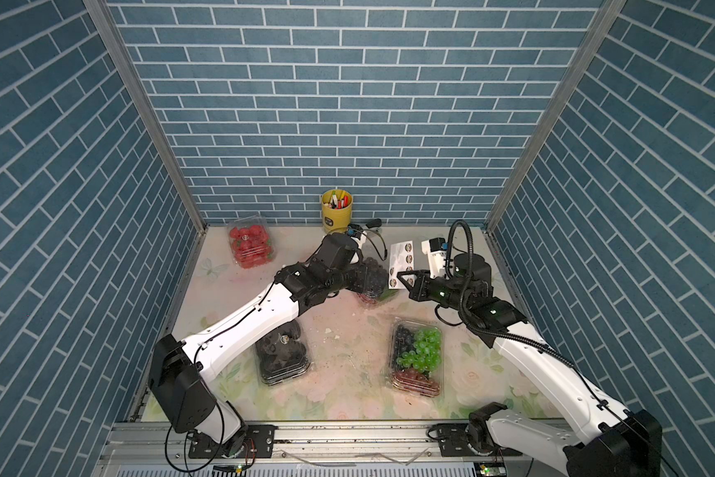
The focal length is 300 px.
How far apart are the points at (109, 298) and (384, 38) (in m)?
0.956
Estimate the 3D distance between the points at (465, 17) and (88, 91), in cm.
90.8
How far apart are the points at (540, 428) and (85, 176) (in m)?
1.070
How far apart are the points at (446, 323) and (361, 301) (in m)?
0.383
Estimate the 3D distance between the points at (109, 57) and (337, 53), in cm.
57.9
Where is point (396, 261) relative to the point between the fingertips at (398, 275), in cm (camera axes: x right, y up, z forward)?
-0.4, 3.4, 0.8
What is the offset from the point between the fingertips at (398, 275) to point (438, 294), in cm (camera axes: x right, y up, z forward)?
6.4, -3.5, -11.4
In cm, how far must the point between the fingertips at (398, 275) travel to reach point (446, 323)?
17.3
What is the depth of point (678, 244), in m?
0.588
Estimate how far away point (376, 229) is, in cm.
119.9
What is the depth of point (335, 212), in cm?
111.3
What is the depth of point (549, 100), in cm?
89.4
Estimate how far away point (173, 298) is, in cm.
107.2
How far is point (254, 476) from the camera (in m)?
0.713
